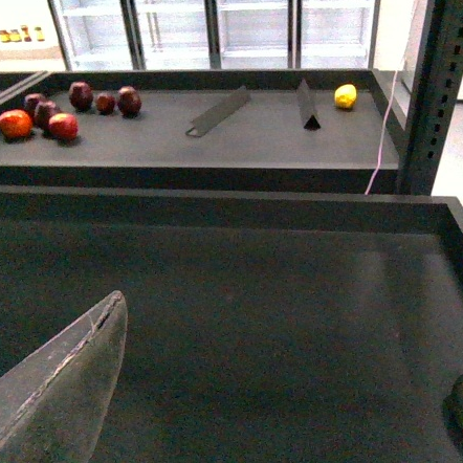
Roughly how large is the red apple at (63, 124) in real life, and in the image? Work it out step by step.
Real span ≈ 7.4 cm
Edges: (63, 113), (63, 139)
Apparent span = 139 − 113 = 26 px
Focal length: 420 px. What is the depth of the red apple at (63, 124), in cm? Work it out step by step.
Depth = focal length × real span ÷ apparent span = 420 × 7.4 ÷ 26 = 119.5 cm
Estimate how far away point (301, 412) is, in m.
0.496
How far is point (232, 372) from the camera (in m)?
0.543
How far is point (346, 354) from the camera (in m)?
0.564
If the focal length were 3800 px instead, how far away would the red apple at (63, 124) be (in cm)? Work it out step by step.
Depth = focal length × real span ÷ apparent span = 3800 × 7.4 ÷ 26 = 1081.5 cm
